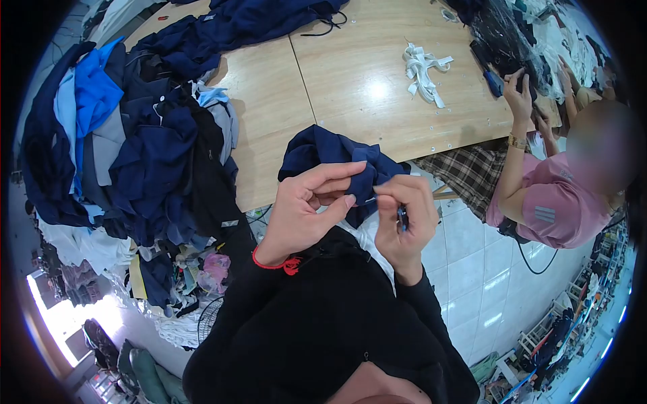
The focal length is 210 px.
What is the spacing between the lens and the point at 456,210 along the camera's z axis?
1338mm

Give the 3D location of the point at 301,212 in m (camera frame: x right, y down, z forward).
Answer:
(-0.030, 0.014, 0.243)

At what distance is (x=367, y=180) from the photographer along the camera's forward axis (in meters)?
0.251

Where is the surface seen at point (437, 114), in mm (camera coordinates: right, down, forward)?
(317, -245, 493)

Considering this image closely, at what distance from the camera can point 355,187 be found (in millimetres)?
254

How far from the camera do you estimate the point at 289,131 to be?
1.677 feet

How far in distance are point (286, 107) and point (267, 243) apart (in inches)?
15.42

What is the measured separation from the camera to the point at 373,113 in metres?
0.500

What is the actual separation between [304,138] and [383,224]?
286 millimetres

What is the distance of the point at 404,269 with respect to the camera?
282mm

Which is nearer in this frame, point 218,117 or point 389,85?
point 218,117

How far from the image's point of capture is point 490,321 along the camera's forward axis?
150.7cm

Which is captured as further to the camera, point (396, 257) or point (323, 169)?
point (396, 257)

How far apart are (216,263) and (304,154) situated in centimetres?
76.5

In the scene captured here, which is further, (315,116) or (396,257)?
(315,116)

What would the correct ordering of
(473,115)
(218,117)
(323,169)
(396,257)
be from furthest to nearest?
(473,115), (218,117), (396,257), (323,169)

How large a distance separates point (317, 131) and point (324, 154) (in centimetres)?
5.5

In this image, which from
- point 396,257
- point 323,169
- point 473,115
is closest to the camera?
point 323,169

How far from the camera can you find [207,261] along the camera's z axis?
0.881m

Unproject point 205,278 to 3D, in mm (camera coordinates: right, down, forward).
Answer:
(-599, 388, 853)

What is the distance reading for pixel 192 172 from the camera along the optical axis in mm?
419

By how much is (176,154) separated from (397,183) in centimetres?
47.4

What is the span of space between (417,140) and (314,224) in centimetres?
41.7
